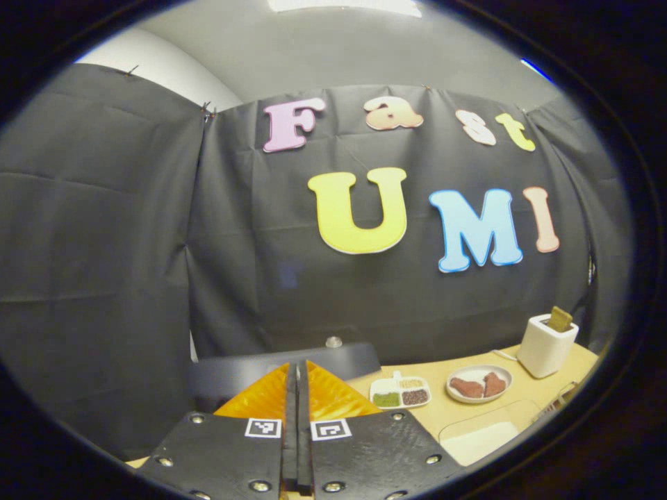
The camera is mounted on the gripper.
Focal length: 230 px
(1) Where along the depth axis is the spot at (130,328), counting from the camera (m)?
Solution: 0.456 m.
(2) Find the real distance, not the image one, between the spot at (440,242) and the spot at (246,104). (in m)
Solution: 1.229 m.
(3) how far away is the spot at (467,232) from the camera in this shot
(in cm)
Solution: 68.8 cm.
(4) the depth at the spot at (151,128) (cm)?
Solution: 57.4 cm.
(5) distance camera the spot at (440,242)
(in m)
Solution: 0.704 m.
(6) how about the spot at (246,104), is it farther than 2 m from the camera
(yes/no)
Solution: No.
